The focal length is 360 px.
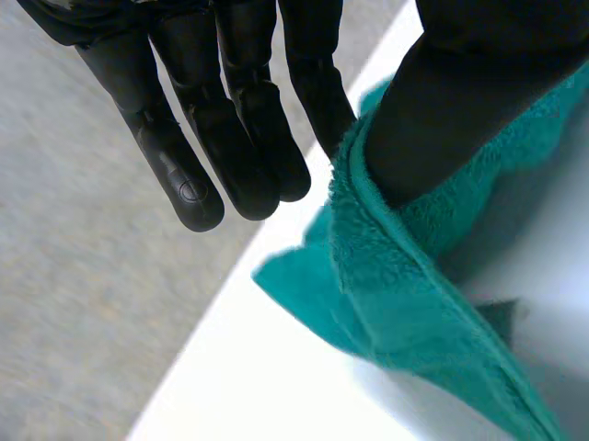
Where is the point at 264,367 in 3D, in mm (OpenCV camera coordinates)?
(-32, 151, 376)

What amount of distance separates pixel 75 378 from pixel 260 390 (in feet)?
1.417

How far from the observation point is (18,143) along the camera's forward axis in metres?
0.572

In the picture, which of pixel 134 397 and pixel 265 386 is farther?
pixel 134 397

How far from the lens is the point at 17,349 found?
1.882ft

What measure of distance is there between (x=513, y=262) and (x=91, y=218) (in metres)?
0.623

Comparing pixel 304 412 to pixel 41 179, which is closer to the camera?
pixel 304 412

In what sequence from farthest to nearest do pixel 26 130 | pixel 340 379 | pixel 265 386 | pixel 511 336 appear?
pixel 26 130 > pixel 265 386 > pixel 340 379 > pixel 511 336

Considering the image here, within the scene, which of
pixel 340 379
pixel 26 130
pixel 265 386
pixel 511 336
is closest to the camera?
pixel 511 336

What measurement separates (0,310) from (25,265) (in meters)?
0.078

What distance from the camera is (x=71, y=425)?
0.604 metres

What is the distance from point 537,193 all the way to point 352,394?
18.4 centimetres

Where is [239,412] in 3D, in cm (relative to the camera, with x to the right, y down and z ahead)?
(-5.6, 19.2, 36.3)

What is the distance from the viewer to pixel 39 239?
58.3cm

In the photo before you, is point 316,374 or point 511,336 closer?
point 511,336

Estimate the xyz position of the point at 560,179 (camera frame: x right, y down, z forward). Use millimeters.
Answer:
(166, -28, 223)

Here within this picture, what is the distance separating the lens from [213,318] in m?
0.629

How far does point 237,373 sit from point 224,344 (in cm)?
9.6

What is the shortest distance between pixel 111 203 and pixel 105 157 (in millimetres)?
80

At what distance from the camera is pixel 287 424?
0.293m

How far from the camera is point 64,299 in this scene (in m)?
0.599

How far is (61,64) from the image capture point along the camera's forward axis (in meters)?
0.594

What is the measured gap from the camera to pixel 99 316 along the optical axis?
0.619 m
